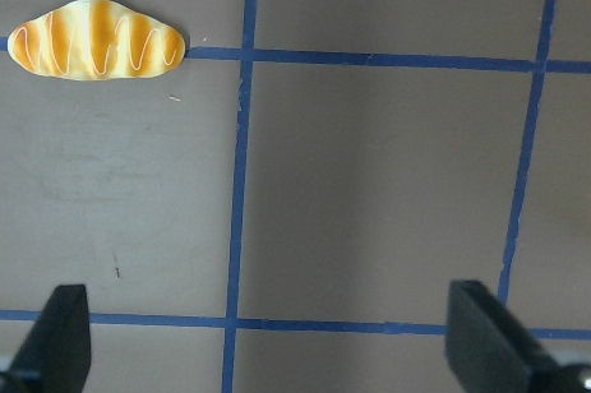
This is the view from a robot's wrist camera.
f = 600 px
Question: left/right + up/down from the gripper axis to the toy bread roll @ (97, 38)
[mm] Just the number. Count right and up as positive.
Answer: -112, 61

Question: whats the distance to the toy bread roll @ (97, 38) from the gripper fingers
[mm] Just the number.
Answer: 324

